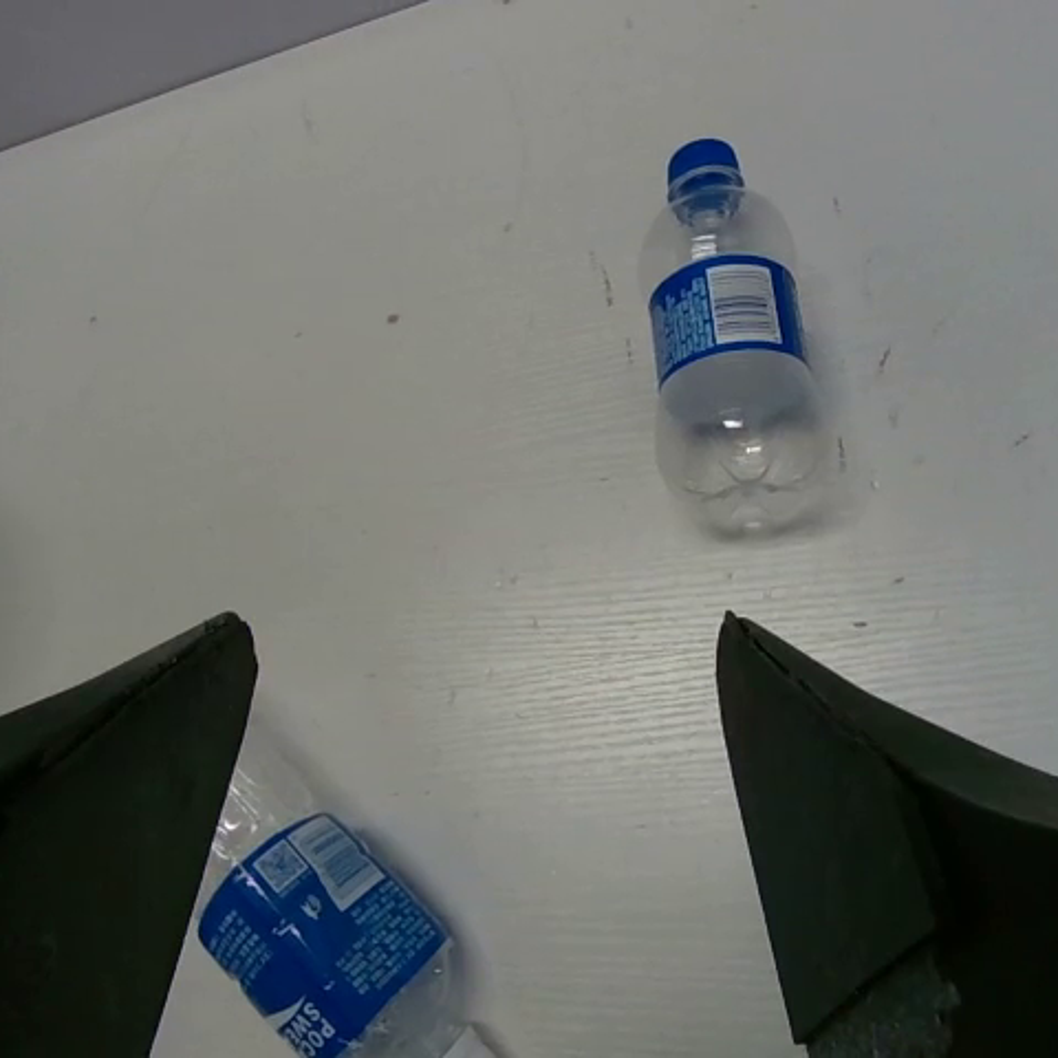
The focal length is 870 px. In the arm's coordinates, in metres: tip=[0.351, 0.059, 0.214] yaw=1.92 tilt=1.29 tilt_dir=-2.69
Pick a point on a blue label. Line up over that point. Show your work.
Blue label: at (322, 937)
Spot straight below the gripper: (685, 773)
Error right in the image ≈ -0.116 m
Error up in the image ≈ -0.057 m
Image right, in the arm's axes = (cos(yaw), sin(yaw)) = (cos(1.92), sin(1.92)) = (-0.342, 0.940)
Image up, in the arm's axes = (-sin(yaw), cos(yaw)) = (-0.940, -0.342)
Move = error right × image right + error up × image up = -0.116 × (-0.342, 0.940) + (-0.057) × (-0.940, -0.342) = (0.093, -0.090) m
Goal = tip + move = (0.351, 0.059) + (0.093, -0.090) = (0.444, -0.031) m
Length of the move = √(0.093² + (-0.090)²) = 0.129 m
Lined up already (within 0.02 m)? 0.129 ≥ 0.02, so no
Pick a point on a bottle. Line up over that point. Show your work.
Bottle: at (743, 439)
Spot straight below the gripper: (685, 773)
Error right in the image ≈ 0.034 m
Error up in the image ≈ 0.130 m
Image right, in the arm's axes = (cos(yaw), sin(yaw)) = (cos(1.92), sin(1.92)) = (-0.342, 0.940)
Image up, in the arm's axes = (-sin(yaw), cos(yaw)) = (-0.940, -0.342)
Move = error right × image right + error up × image up = 0.034 × (-0.342, 0.940) + 0.130 × (-0.940, -0.342) = (-0.134, -0.013) m
Goal = tip + move = (0.351, 0.059) + (-0.134, -0.013) = (0.217, 0.046) m
Length of the move = √((-0.134)² + (-0.013)²) = 0.135 m
Lined up already (within 0.02 m)? 0.135 ≥ 0.02, so no
